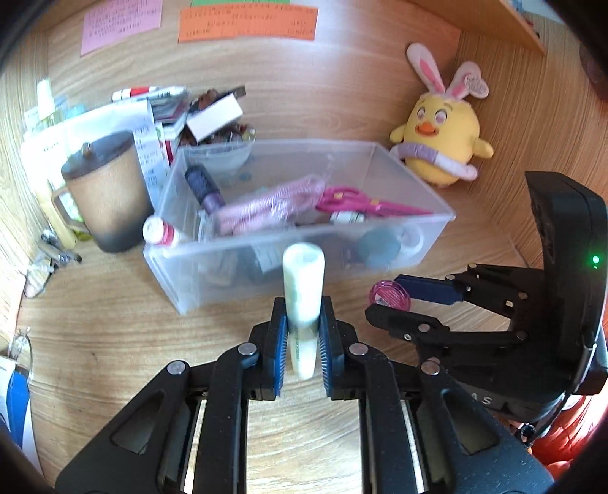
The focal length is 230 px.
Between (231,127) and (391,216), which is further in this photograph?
(231,127)

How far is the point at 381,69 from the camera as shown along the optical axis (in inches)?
12.52

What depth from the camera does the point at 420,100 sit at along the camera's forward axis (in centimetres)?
33.6

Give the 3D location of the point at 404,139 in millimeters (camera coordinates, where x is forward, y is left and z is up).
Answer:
(383, -192, 204)

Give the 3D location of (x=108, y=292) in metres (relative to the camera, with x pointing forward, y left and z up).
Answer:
(0.170, 0.196, -0.047)

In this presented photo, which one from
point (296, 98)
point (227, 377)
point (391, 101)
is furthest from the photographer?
point (391, 101)

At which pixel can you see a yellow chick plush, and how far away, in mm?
(443, 141), 305 mm

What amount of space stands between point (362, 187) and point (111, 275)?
0.35 m

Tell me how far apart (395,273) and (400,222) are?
3.12 inches

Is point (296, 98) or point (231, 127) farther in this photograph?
point (296, 98)

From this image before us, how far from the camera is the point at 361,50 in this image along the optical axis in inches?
11.30

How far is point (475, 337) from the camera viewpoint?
0.306 feet

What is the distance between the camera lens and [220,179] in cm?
28.3

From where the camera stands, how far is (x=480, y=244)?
0.28 meters

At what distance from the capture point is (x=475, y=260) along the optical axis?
25.8 cm

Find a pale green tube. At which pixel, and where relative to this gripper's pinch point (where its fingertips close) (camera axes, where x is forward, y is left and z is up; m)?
(303,289), offset (-0.040, 0.000, 0.018)

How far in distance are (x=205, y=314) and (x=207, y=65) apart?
34.0 centimetres

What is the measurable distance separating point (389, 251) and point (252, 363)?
164 mm

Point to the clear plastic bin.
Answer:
[266, 243]

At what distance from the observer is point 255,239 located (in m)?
0.14

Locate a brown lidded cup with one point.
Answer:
[105, 190]
